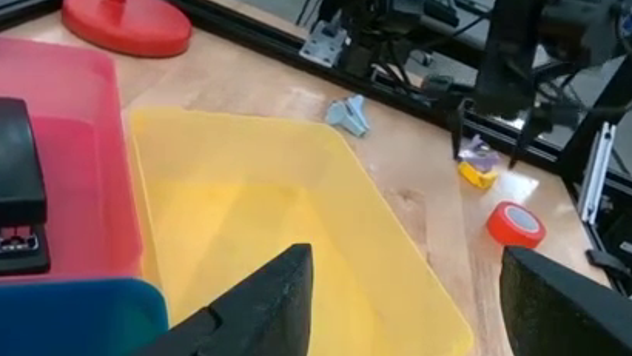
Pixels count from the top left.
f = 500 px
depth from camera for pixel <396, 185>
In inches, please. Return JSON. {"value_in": 22.1}
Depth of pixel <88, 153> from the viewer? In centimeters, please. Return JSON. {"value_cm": 43.7}
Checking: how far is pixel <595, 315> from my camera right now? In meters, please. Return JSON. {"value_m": 0.069}
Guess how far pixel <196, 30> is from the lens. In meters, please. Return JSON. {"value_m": 0.716}
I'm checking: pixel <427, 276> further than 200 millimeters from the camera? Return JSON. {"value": true}
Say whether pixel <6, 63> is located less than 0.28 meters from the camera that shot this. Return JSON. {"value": false}
